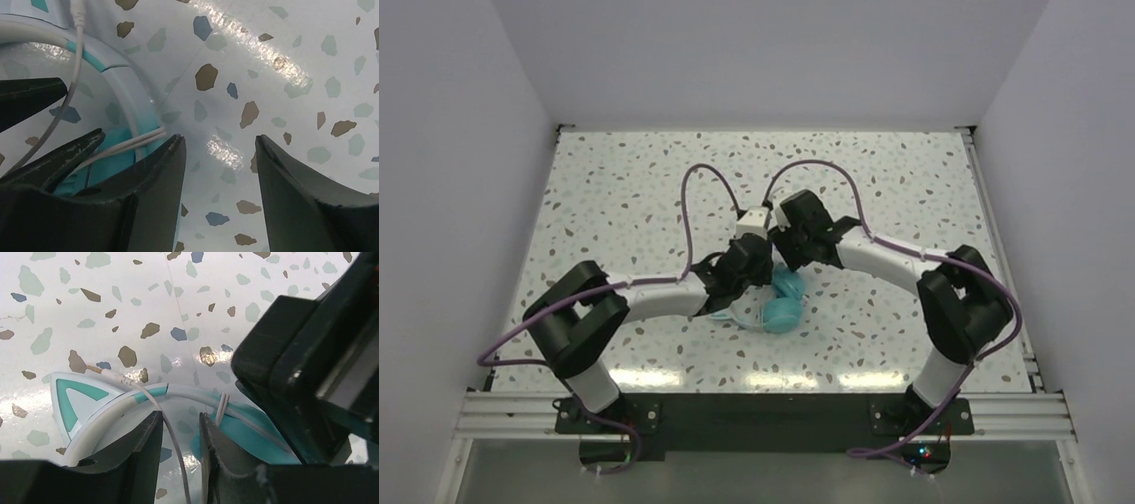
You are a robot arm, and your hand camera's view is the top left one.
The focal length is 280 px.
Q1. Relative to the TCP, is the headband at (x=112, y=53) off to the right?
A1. Nope.

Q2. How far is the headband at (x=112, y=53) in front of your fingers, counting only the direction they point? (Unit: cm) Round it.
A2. 4

